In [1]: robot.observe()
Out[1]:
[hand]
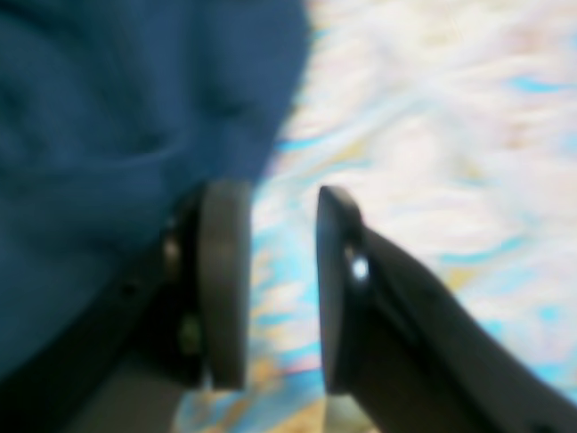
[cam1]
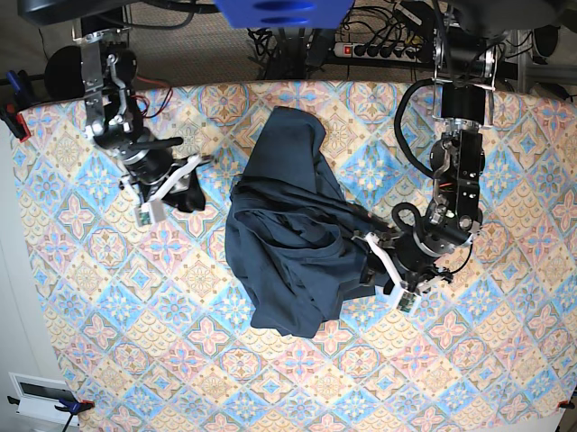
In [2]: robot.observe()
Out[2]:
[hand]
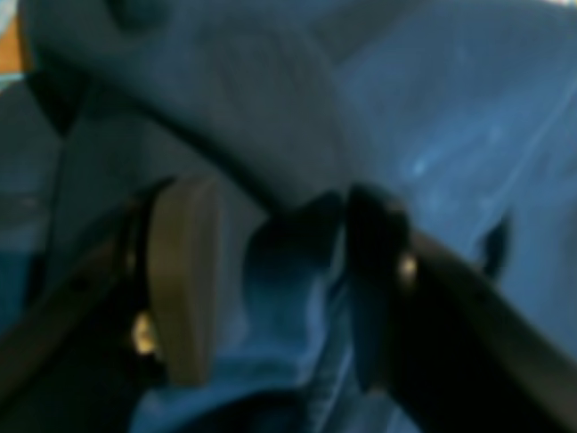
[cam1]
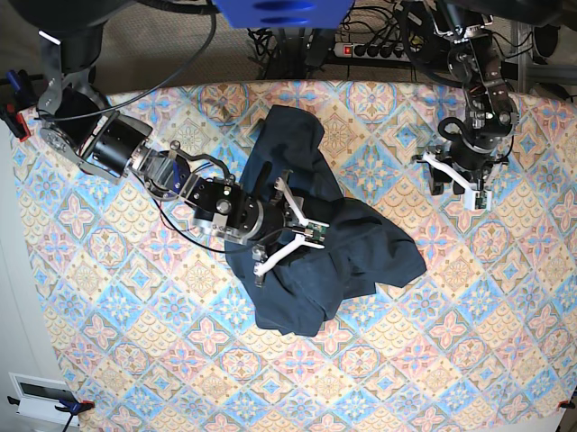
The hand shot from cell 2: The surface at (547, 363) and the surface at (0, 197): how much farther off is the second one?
~7.7 centimeters

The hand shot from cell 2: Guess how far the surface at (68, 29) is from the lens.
~14.4 centimeters

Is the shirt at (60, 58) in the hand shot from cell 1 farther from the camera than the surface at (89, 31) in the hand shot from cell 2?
yep

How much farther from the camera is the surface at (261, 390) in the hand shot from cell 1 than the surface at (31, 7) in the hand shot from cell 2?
4.9 centimeters

